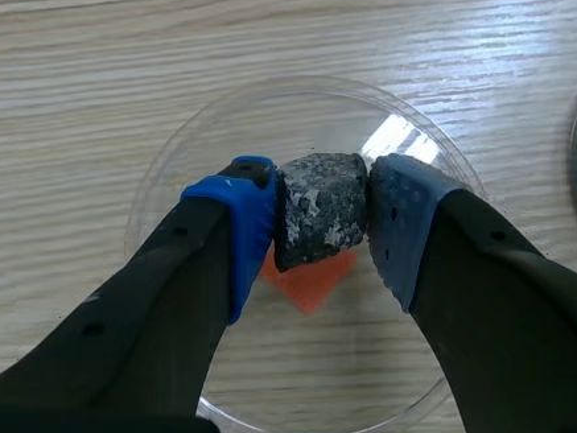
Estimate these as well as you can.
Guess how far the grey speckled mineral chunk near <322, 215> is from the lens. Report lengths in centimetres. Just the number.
13.8
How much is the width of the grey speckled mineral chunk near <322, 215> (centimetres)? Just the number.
2.5
